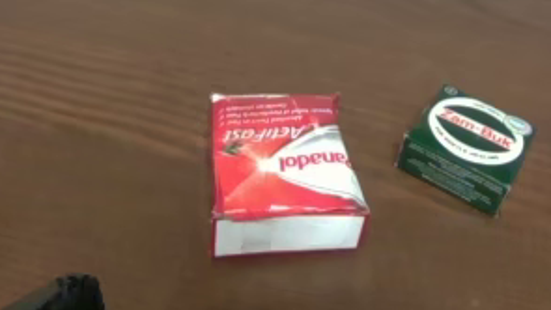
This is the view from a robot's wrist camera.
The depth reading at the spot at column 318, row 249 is 295mm.
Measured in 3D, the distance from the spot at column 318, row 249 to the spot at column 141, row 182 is 98mm.
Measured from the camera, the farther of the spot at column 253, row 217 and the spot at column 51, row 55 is the spot at column 51, row 55.
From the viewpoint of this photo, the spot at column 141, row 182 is 325mm away.
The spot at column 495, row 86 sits 406mm from the camera.
